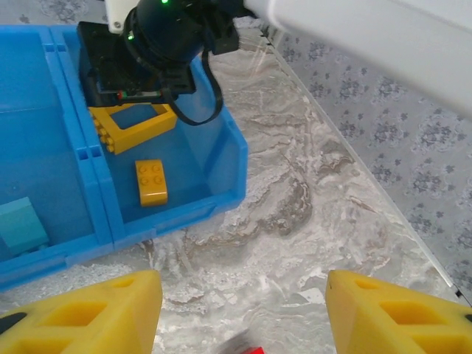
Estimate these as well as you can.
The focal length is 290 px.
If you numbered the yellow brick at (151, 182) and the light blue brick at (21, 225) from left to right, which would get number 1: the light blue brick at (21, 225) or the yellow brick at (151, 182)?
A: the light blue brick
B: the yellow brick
A
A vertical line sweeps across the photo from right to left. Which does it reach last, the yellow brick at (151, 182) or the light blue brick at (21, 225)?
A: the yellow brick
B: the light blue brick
B
